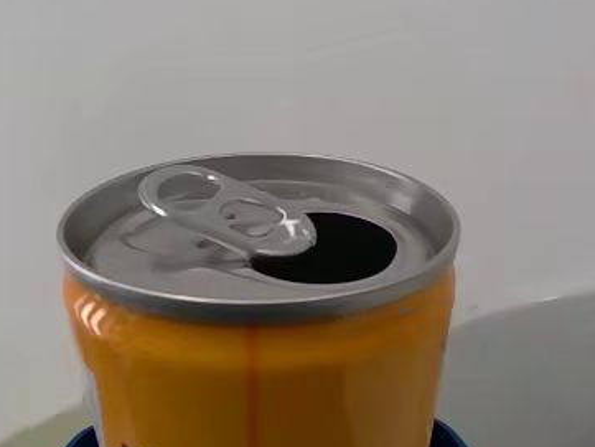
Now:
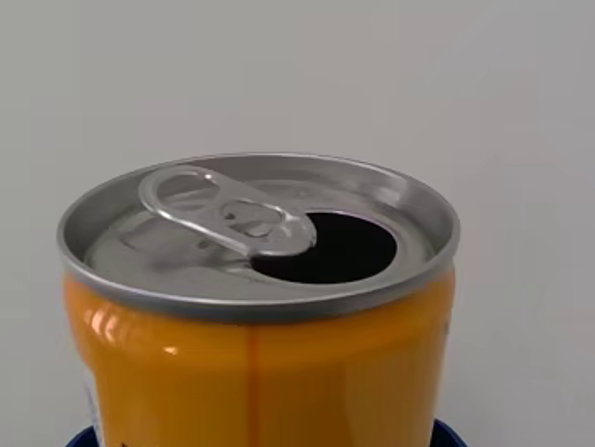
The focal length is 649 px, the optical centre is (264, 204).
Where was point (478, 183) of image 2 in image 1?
out of view
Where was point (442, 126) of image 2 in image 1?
out of view
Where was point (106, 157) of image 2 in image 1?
[351, 35]
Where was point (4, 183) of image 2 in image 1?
[279, 60]
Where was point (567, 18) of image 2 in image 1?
out of view
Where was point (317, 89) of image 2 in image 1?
out of view
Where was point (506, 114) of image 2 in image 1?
out of view
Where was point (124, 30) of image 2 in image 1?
out of view
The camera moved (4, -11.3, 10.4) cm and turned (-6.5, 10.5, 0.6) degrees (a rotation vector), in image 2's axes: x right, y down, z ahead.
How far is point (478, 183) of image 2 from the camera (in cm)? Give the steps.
In image 1: out of view, so can't triangulate
Depth by eye ≈ 21.2 cm
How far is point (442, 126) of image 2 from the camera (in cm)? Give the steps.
In image 1: out of view, so can't triangulate
Depth by eye ≈ 21.0 cm
